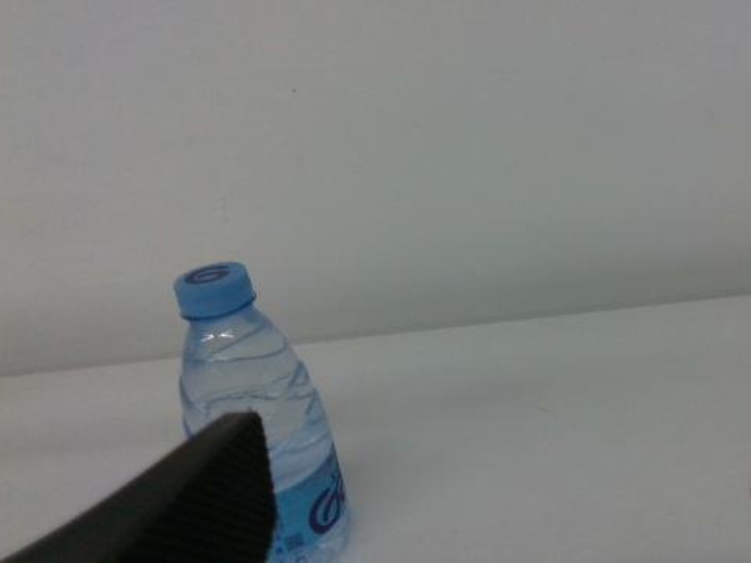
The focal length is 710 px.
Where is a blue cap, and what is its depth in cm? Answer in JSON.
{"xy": [215, 291], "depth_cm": 32.5}
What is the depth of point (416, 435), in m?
0.470
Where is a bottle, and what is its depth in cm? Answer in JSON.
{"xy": [243, 376], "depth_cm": 32.5}
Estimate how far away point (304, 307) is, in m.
0.664
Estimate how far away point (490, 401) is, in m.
0.500
